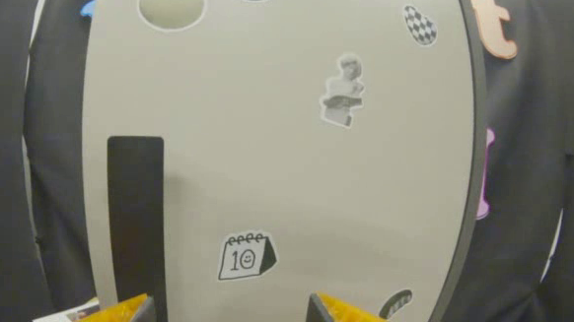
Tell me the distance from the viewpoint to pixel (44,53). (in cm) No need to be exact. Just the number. 70
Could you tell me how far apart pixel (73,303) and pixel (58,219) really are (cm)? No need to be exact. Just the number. 35
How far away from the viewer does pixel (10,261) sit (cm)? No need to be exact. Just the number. 63
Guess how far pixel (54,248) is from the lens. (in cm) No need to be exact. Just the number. 76
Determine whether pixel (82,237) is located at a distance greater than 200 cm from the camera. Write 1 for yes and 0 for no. 0
